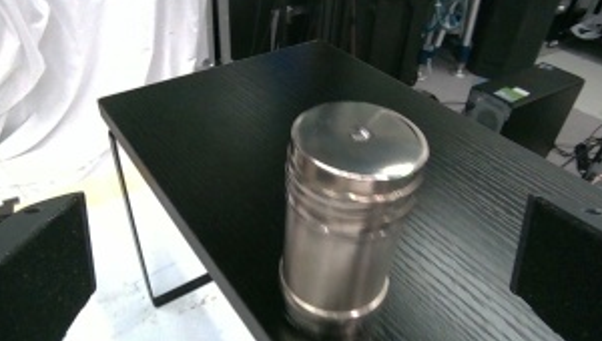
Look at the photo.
the surface at column 171, row 99 distance from viewpoint:
11.7 inches
the surface at column 522, row 77 depth value:
62.3 inches
viewer distance to the surface at column 420, row 67:
89.3 inches
range to the surface at column 145, row 135:
10.3 inches
depth at the surface at column 432, row 77:
91.7 inches
extra camera distance the surface at column 524, row 339 compared to the surface at column 338, row 207:
1.9 inches
